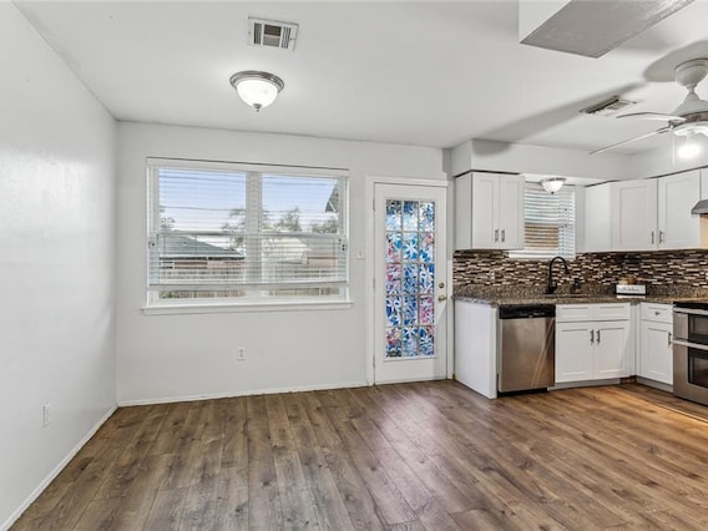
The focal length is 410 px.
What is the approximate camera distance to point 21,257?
81.7 inches

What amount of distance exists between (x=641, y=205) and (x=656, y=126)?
1143 mm

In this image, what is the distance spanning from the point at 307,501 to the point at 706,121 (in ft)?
10.9

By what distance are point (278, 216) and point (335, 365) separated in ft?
5.34

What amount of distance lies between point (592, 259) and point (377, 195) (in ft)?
9.56

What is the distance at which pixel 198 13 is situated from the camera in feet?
6.82

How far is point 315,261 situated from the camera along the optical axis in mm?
4201

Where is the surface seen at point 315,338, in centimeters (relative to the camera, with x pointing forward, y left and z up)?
(415, 39, -74)

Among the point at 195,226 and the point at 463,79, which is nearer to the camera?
the point at 463,79

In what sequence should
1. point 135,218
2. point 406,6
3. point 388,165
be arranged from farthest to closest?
point 388,165
point 135,218
point 406,6

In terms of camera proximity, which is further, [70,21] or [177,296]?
[177,296]

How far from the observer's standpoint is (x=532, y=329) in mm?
4048

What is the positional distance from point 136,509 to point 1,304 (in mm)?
1222

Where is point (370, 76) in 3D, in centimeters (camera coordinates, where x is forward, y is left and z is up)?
(278, -11, 128)

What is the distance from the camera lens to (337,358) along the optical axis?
13.8 feet

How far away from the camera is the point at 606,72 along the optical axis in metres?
2.72

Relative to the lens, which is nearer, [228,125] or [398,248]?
[228,125]

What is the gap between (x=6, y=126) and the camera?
1929mm

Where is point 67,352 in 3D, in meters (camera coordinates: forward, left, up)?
(2.61, 1.84, -0.56)

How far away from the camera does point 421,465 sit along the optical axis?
2603 mm

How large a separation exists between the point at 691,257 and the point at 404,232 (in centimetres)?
318

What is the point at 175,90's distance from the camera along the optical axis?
298cm

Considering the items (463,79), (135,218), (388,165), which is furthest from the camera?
(388,165)
